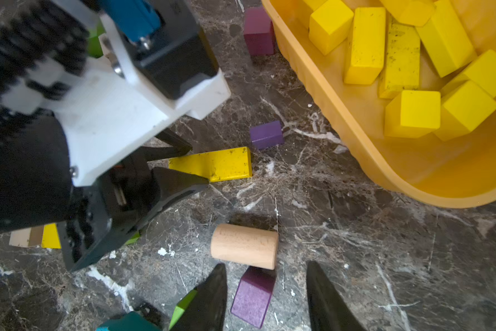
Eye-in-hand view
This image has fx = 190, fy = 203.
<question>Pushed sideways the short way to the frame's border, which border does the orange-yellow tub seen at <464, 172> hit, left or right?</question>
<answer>right</answer>
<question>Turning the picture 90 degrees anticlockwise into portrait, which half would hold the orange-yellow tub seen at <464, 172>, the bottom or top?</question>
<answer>top</answer>
